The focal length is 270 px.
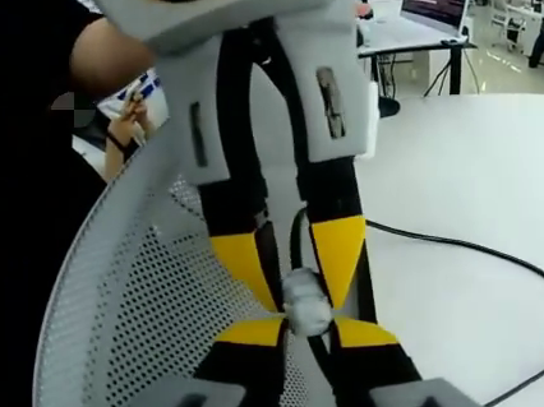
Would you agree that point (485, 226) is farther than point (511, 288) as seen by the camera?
Yes

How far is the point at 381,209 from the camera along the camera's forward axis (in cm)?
34.0

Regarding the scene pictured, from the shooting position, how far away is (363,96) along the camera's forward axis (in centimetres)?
8.4

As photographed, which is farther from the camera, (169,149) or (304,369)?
(304,369)

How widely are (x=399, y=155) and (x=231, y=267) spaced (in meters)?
0.384

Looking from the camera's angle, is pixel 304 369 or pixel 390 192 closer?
pixel 304 369

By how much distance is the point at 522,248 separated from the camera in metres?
0.220

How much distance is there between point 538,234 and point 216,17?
403mm

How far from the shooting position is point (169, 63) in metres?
0.096

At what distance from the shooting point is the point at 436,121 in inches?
17.22

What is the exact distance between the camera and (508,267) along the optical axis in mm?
215

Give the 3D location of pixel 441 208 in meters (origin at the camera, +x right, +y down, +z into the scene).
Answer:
(0.222, 0.007, 0.306)

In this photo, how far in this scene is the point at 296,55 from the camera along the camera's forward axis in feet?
0.283

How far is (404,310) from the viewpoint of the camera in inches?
9.38

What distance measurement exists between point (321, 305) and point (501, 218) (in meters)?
0.316

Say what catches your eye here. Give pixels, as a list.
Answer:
- small white-grey cable gland (304,303)

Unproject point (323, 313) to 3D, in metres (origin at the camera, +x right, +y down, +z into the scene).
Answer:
(0.021, 0.048, 0.108)

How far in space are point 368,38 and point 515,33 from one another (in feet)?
15.197
